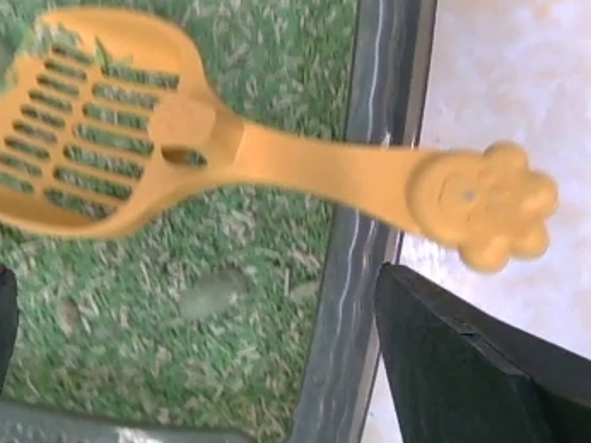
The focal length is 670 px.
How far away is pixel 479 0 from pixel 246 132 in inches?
6.16

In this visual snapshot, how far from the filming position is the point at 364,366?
10.36 inches

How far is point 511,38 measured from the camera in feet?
1.08

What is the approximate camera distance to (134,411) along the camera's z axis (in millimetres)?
321

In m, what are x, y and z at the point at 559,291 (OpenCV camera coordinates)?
(0.125, 0.033, 0.339)

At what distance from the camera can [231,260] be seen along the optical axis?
0.31 meters

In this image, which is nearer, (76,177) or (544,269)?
(76,177)

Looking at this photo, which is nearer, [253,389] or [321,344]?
[321,344]

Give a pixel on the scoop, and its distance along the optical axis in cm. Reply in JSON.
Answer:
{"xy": [87, 147], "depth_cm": 29.6}

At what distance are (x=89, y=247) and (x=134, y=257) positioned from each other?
0.066 ft

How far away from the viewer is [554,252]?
337 millimetres

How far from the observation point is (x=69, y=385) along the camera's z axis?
322 mm

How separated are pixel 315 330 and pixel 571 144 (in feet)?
0.55

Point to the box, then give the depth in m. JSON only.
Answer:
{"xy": [407, 26], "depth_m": 0.246}

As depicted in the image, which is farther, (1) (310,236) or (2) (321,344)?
(1) (310,236)

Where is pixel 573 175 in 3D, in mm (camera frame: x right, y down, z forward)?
(131, -22, 334)

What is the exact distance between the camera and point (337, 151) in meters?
0.23

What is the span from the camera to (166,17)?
31.8cm

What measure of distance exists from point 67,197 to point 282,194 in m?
0.10
